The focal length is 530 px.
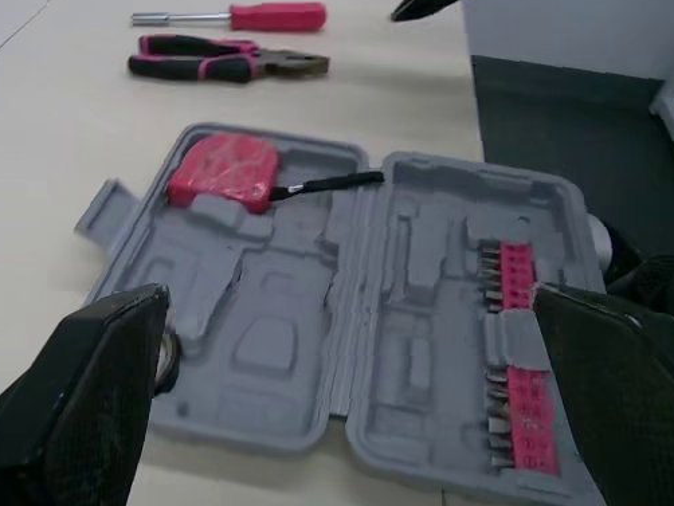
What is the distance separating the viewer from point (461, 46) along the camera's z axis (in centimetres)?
46.5

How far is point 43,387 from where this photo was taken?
60 millimetres

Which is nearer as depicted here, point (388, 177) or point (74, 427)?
point (74, 427)

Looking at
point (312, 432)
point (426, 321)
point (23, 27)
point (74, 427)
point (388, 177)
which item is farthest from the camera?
point (23, 27)

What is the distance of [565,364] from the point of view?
0.306ft

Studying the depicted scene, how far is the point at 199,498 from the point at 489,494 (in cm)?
11.3

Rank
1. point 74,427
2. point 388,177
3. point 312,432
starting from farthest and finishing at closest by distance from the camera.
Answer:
point 388,177 > point 312,432 > point 74,427

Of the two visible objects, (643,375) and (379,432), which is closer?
(643,375)

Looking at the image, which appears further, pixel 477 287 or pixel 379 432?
pixel 477 287

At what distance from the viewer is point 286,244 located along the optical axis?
0.289 meters

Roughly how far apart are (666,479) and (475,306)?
8.25 inches

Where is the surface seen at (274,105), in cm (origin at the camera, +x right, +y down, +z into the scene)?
(-4.7, -11.0, 38.8)

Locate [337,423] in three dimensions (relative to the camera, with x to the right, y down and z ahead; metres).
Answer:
(0.000, 0.074, 0.230)

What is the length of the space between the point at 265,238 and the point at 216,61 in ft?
0.614

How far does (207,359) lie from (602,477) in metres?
0.187

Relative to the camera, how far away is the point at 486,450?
0.741ft

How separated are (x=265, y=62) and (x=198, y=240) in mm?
190

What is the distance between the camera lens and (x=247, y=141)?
1.071 feet

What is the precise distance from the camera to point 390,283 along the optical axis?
27.0 centimetres

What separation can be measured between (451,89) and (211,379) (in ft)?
0.988

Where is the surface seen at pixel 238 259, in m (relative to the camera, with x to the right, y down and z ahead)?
(-0.052, 0.004, 0.273)

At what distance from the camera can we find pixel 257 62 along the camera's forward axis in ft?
1.335

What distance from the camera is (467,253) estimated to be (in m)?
0.297
